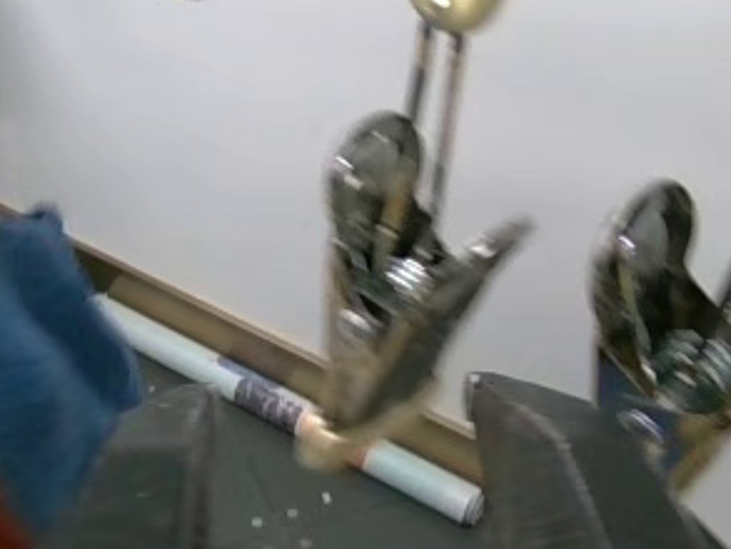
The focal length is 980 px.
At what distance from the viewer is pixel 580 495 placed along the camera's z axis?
0.08m

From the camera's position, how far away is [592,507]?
2.95 inches

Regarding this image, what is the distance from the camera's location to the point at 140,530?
71mm

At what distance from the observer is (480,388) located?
0.347 ft

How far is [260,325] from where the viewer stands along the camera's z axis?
126.9 centimetres

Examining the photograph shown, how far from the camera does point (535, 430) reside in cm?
8.6
